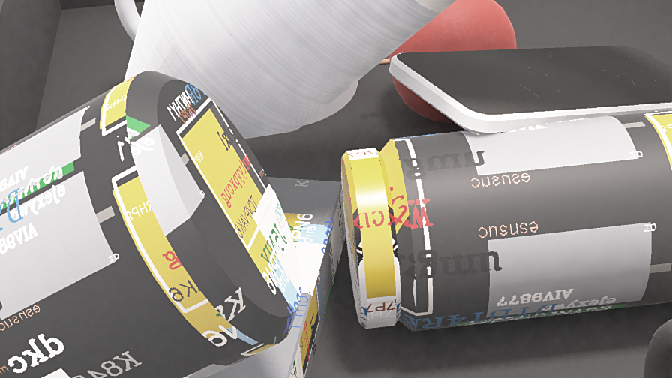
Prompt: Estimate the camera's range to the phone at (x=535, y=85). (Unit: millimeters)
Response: ~435 millimeters.

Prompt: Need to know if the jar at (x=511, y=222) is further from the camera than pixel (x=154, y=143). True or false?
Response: True.

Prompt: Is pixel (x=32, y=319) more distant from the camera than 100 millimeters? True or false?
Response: True.

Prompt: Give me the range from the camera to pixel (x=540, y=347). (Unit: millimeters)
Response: ~413 millimeters.

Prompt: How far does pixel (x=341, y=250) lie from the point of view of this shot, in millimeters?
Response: ~463 millimeters.

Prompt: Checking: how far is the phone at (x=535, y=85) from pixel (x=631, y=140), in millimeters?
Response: ~58 millimeters.

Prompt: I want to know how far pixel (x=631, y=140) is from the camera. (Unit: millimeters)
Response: ~390 millimeters.

